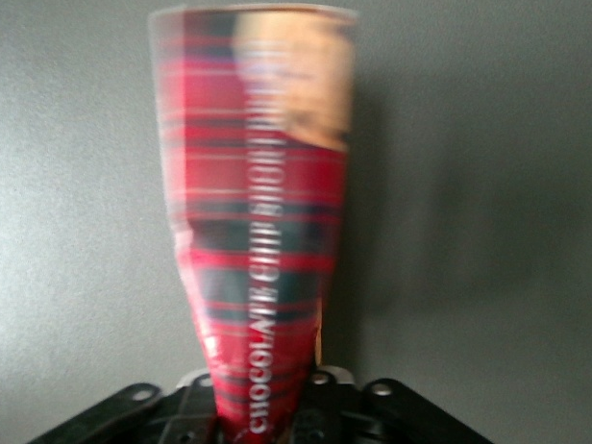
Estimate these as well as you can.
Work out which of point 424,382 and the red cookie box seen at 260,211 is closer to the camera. Should be the red cookie box seen at 260,211.
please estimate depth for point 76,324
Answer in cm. 21.5 cm.
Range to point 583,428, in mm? Close to 177 mm.
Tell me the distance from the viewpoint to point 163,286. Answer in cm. I'd estimate 20.1 cm.
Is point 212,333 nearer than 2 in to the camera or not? no
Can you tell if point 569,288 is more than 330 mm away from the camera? no
